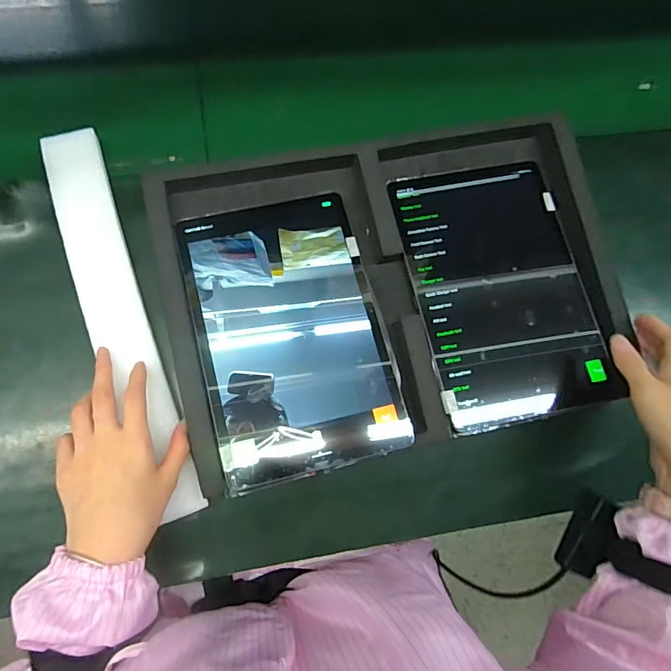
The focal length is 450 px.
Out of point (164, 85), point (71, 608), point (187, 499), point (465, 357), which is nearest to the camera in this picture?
point (71, 608)

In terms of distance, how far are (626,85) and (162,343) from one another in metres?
0.597

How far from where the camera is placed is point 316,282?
0.430 meters

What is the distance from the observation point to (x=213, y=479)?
1.214 ft

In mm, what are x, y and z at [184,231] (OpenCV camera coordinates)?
(-144, -98, 420)

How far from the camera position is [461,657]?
239 mm

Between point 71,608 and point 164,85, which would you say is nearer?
point 71,608

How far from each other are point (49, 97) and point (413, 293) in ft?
1.333

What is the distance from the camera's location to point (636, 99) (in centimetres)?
57.0

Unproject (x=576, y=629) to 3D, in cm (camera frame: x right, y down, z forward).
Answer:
(18.9, 23.4, 36.7)

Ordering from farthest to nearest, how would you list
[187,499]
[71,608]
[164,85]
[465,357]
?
[164,85] → [465,357] → [187,499] → [71,608]

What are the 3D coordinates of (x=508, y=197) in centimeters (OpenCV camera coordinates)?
(17.2, -13.8, 48.1)

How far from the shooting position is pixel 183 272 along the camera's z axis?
0.405m

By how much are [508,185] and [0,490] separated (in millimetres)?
560

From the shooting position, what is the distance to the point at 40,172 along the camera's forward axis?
415mm

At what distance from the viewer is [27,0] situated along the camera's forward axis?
48.2cm

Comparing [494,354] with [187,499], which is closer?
[187,499]

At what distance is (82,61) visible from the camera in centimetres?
46.1

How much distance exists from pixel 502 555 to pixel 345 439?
94.4cm

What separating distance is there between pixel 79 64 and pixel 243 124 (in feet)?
0.587

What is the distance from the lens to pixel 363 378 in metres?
0.410

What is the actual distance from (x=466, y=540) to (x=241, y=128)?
3.522 feet
